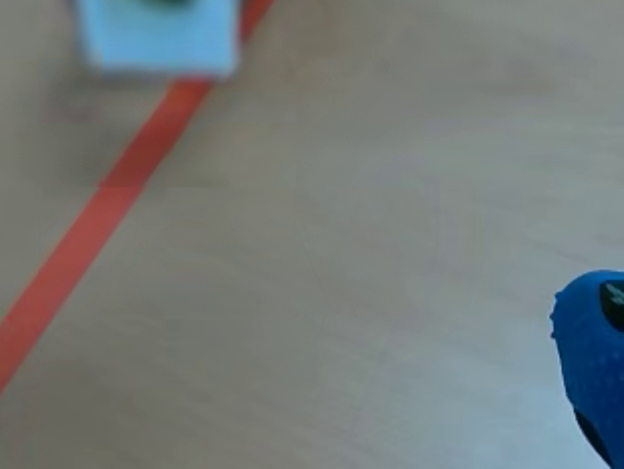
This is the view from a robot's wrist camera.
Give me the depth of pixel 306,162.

I'd estimate 374 mm.

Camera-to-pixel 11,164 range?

Close to 390 mm.

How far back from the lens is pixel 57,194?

377 mm or so.

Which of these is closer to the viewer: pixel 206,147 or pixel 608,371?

It looks like pixel 608,371 is nearer.

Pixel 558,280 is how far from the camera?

Roughly 327 mm.

